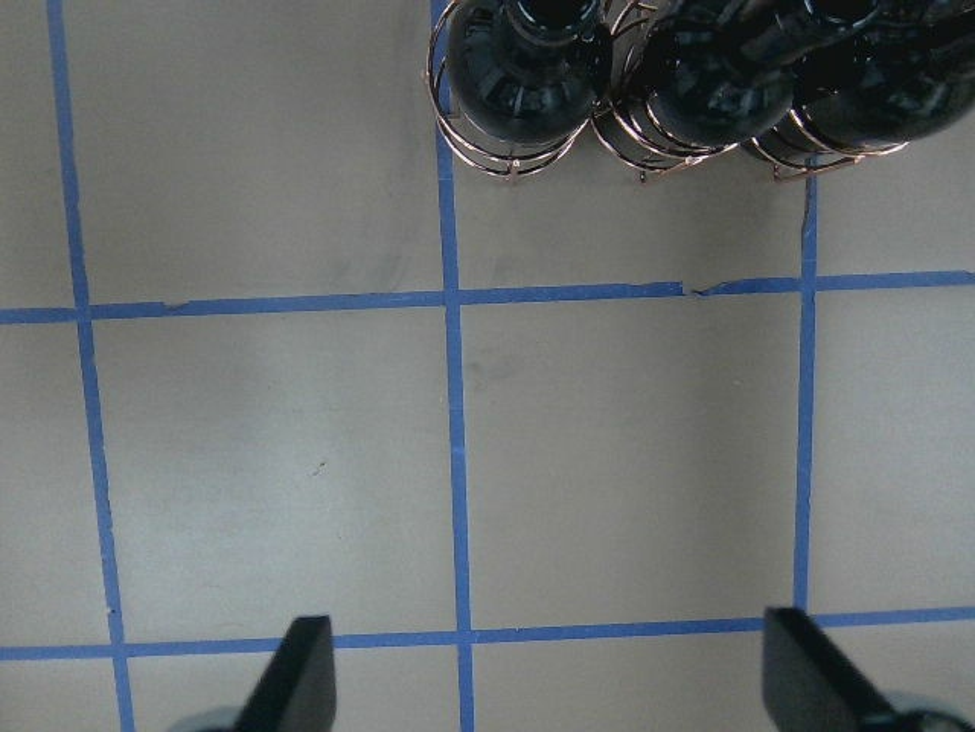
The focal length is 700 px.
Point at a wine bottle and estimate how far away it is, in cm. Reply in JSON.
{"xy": [529, 61], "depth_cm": 25.9}
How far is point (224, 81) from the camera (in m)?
0.446
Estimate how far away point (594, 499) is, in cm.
48.5
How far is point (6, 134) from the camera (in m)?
0.449
